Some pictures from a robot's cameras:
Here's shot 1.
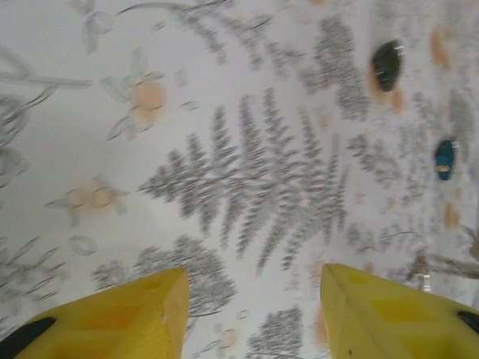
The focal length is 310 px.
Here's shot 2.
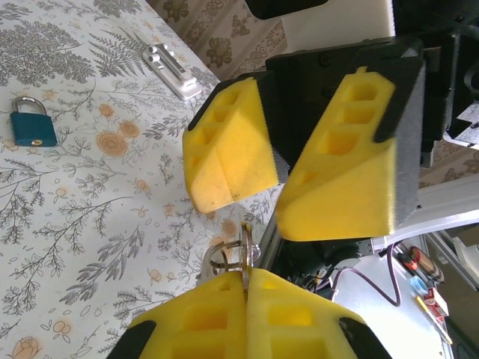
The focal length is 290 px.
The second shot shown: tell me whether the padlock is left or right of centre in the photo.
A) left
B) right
A) left
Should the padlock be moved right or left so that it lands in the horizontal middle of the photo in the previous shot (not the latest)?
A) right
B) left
B) left
